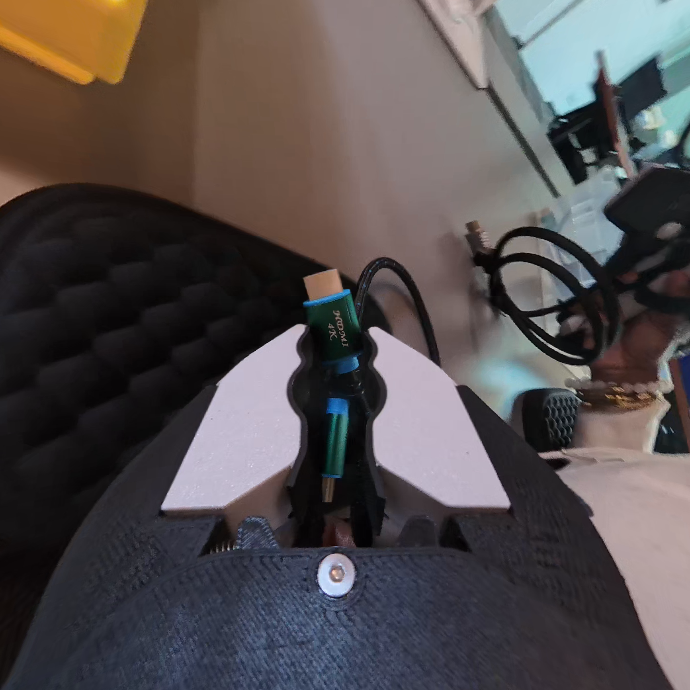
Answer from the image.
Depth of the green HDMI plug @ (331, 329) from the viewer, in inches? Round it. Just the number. 5
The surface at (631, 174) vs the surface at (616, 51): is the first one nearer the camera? yes
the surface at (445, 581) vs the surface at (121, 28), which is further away surface at (121, 28)
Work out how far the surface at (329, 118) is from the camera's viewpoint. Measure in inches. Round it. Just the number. 9
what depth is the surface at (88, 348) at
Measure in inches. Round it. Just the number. 4
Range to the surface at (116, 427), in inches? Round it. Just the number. 4
